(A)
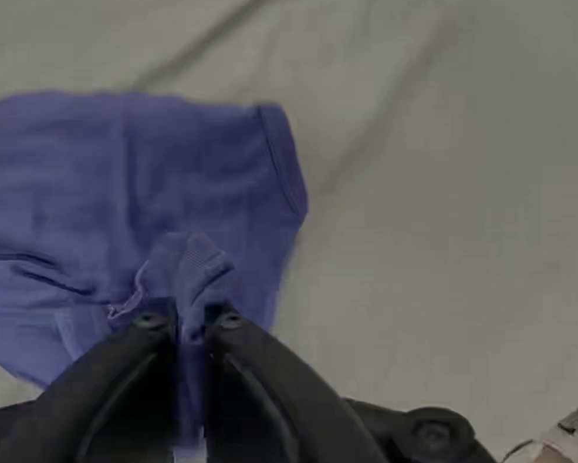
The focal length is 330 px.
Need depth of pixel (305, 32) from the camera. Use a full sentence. The range from the camera to pixel (305, 32) is 22.6 cm.
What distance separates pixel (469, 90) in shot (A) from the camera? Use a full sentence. Pixel (469, 90) in shot (A) appears at a camera distance of 24.0 cm.
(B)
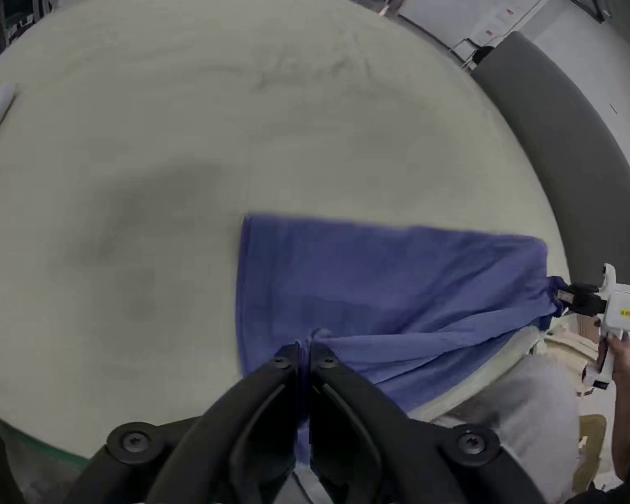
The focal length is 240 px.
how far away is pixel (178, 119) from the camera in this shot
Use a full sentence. The camera's distance to pixel (178, 119) comes out to 16.8 cm.
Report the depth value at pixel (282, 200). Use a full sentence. Relative to the camera, pixel (282, 200) sits at a depth of 18.6 cm.
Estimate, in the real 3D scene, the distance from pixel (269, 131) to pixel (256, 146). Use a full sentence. Taking depth into account, pixel (269, 131) and pixel (256, 146) are 2.5 cm apart.
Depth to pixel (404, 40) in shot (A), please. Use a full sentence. Seen from the camera, pixel (404, 40) in shot (A) lies at a depth of 24.1 cm.
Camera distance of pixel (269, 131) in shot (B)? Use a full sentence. The range from the camera to pixel (269, 131) in shot (B) is 20.2 cm.
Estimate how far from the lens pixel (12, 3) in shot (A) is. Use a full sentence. In camera coordinates, pixel (12, 3) in shot (A) has a depth of 18.9 cm.
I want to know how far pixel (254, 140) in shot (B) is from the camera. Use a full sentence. Pixel (254, 140) in shot (B) lies at roughly 19.2 cm from the camera.
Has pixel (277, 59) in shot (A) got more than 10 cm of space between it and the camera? yes
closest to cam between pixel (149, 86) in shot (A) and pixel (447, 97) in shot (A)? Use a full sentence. Checking pixel (149, 86) in shot (A) against pixel (447, 97) in shot (A), the one with less depth is pixel (149, 86) in shot (A).
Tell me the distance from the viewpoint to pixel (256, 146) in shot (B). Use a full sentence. From the lens, pixel (256, 146) in shot (B) is about 19.1 cm away.
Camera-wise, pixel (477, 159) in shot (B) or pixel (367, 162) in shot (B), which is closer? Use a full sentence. Between pixel (477, 159) in shot (B) and pixel (367, 162) in shot (B), the one that comes first in depth is pixel (367, 162) in shot (B).
